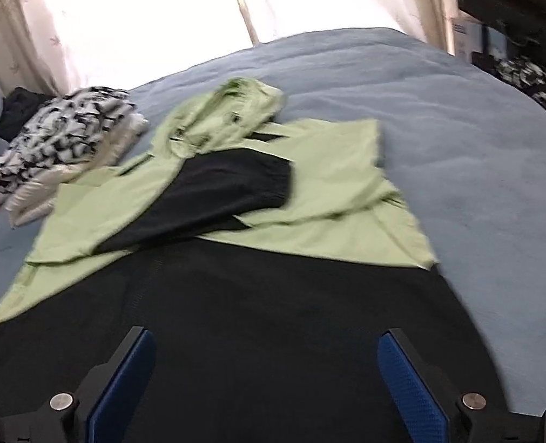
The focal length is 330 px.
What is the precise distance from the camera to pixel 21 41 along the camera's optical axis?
145.7 cm

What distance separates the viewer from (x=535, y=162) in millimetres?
421

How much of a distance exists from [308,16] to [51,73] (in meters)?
1.583

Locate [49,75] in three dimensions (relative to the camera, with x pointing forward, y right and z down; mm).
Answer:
(1630, -1394, -961)

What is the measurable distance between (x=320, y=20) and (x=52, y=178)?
4.916ft

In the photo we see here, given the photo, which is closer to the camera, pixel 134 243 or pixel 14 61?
pixel 134 243

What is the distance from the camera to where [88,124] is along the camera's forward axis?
736 millimetres

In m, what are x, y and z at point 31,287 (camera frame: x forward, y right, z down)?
(0.479, -0.435, 0.112)

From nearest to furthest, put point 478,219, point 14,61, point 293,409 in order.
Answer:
1. point 293,409
2. point 478,219
3. point 14,61

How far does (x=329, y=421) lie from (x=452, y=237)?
255 millimetres

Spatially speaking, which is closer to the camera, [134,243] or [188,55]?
[134,243]

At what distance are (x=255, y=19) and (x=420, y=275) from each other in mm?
1697

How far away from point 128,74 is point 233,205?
67.56 inches

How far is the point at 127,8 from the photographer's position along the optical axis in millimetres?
1478

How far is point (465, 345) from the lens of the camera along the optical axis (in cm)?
23.7

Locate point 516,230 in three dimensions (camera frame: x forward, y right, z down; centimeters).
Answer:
(33.5, 30.2, 0.5)

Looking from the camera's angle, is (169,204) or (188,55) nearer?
(169,204)

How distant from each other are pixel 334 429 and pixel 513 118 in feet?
2.176

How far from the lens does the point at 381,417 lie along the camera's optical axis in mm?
213

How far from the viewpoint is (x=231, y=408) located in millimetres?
243

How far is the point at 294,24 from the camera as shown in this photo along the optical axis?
1558 mm

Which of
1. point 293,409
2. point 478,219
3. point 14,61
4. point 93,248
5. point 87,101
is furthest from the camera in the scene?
point 14,61

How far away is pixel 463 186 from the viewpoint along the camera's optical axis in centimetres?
42.4
